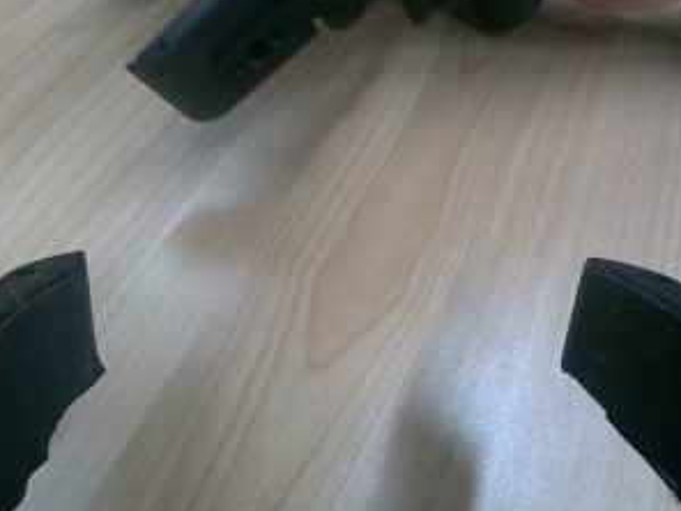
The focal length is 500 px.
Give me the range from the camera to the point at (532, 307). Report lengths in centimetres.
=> 14.2 cm.
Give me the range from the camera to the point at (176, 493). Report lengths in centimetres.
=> 10.2 cm.
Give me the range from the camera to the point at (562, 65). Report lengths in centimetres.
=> 20.1 cm.
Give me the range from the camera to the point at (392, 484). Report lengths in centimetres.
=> 11.1 cm.
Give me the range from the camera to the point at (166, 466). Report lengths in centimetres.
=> 10.4 cm.
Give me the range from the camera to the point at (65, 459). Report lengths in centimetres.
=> 10.1 cm.
